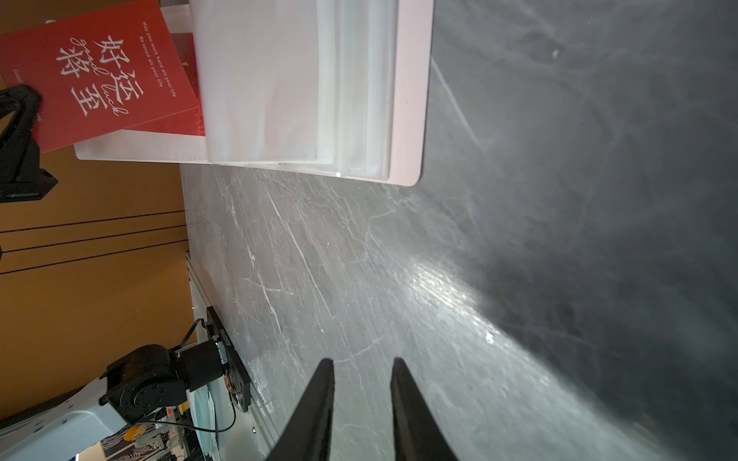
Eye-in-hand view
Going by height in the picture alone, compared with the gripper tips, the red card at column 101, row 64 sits higher.
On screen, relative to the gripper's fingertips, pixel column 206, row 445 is lower.
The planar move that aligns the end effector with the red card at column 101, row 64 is 24 centimetres to the left and 10 centimetres up.
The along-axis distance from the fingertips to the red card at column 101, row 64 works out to 20 centimetres.
